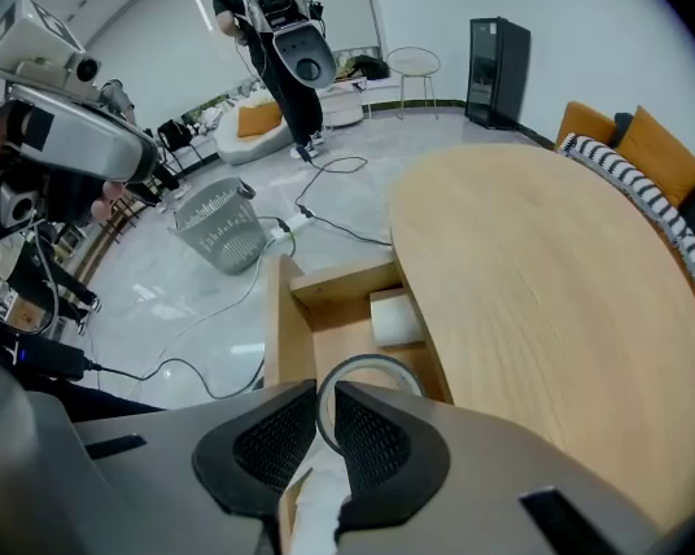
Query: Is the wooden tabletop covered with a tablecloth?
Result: No, it is bare.
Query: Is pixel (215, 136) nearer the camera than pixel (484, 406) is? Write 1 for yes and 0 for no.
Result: 0
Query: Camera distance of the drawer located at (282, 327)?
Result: 17.3 cm
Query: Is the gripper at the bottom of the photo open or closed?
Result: The gripper is nearly closed, with its jaws gripping a ring-shaped object.
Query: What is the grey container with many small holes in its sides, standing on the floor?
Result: A plastic basket
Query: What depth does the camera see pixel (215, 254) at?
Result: 67.3 cm
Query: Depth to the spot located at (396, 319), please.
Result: 19.8 cm
